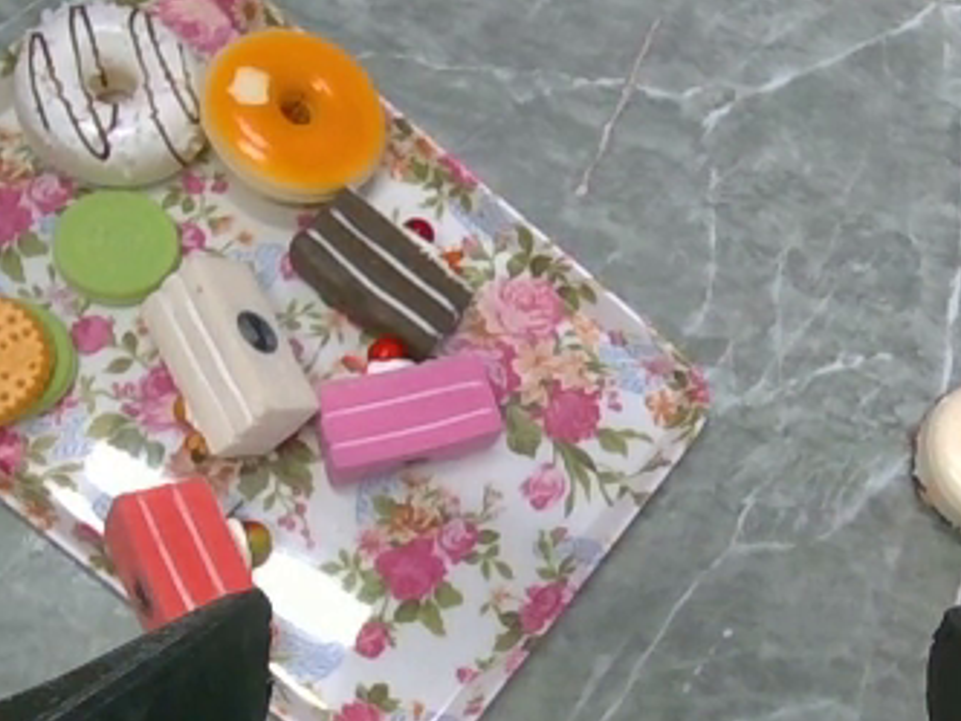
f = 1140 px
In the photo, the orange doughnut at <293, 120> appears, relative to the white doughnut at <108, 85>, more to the right.
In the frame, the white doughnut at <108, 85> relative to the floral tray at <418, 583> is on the left.
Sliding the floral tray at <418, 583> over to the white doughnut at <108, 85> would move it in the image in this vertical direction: up.
